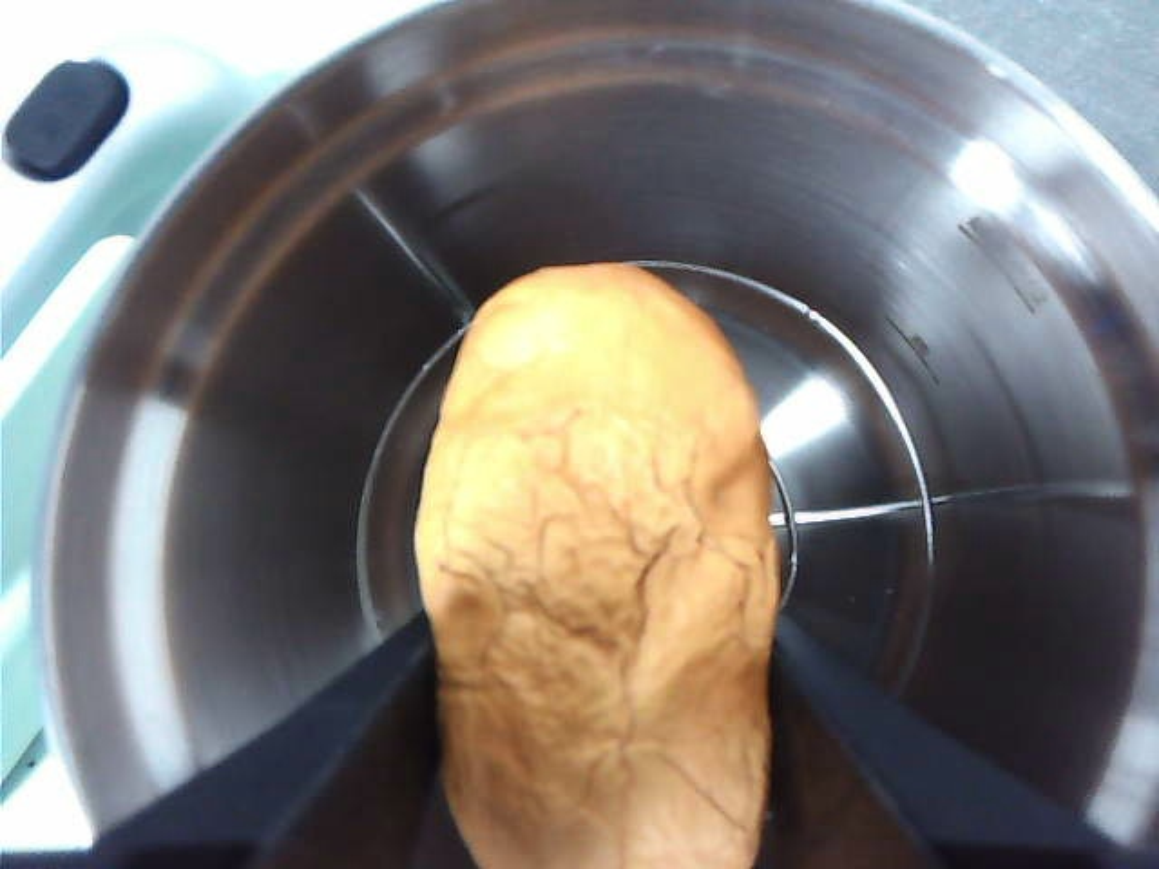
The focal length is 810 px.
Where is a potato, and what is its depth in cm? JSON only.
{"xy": [593, 538], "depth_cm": 9.0}
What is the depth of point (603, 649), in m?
0.09
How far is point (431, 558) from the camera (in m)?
0.10
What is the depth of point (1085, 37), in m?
0.26
